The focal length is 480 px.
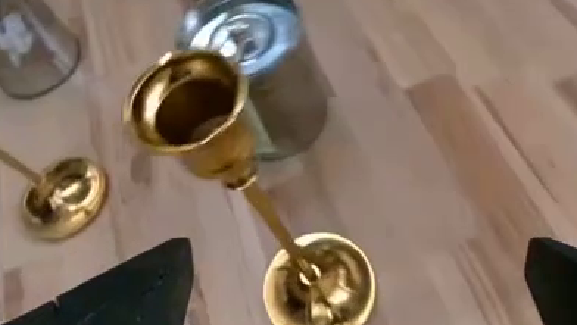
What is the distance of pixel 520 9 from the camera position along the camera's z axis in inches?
13.92

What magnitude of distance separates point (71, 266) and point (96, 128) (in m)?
0.114

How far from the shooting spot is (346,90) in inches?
13.94

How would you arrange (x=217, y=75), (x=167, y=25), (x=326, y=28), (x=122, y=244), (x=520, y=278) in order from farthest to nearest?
(x=167, y=25) > (x=326, y=28) > (x=122, y=244) > (x=520, y=278) > (x=217, y=75)

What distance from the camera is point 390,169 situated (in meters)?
0.315

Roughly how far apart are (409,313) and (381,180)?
8.8cm

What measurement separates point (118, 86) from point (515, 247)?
1.079ft

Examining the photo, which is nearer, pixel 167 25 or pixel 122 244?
pixel 122 244

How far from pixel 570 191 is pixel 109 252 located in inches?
11.98

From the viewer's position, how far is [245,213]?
324 mm

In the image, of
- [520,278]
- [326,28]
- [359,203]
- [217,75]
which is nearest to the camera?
[217,75]

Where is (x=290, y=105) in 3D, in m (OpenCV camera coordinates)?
(0.002, -0.035, 0.296)

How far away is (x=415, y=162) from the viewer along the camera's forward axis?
0.313 m

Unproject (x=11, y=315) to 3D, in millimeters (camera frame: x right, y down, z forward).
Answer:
(-184, 102, 329)

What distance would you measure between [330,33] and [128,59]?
17.5 cm

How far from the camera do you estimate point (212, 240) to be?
0.321 m

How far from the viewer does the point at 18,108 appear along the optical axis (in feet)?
1.391

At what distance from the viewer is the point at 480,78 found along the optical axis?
33.2 cm

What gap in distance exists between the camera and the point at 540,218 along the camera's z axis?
27.6 centimetres

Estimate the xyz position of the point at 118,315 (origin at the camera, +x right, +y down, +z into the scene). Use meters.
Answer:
(-0.026, 0.024, 0.076)

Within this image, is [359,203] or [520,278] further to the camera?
[359,203]

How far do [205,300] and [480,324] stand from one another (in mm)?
166

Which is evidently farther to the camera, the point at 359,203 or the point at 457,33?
the point at 457,33
